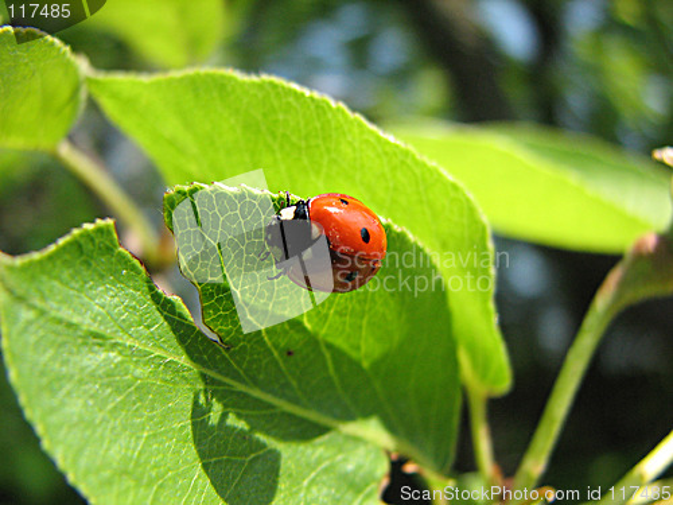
What's the camera's distance to the red ladybird shell near (x=345, y=244) (centimeters)? A rough figure will do. Format: JSON
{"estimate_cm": 5}
Checking: how far is the green leaf near (x=311, y=167) from my camera right now (centimeters)? A rough figure will do. Format: JSON
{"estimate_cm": 5}
